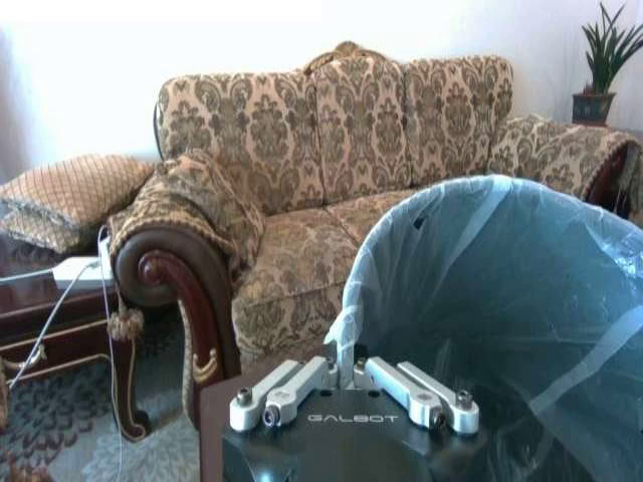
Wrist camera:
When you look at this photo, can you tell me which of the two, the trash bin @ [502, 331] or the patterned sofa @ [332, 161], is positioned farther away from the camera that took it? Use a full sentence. When the trash bin @ [502, 331] and the patterned sofa @ [332, 161] are compared by camera distance, the farther is the patterned sofa.
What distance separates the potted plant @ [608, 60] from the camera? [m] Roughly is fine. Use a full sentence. Relative to the camera, the potted plant @ [608, 60] sits at a depth of 2.4 m.
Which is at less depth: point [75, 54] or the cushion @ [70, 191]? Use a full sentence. Comparing point [75, 54] and the cushion @ [70, 191], the smaller distance from the camera belongs to the cushion @ [70, 191].
